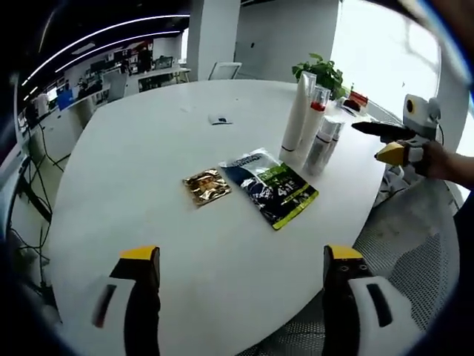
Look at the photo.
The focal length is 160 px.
For a product photo, which of the dark-green pouch or the gold sachet near (207,187) would fit in the smaller light tent? Answer: The gold sachet.
If the dark-green pouch and the gold sachet near (207,187) were each laid flat in a case, which would need the longer case, the gold sachet near (207,187) or the dark-green pouch? Answer: The dark-green pouch.
Would it be incorrect to say the gold sachet near (207,187) sits farther from the lens than the small card near (219,119)? Answer: Yes.
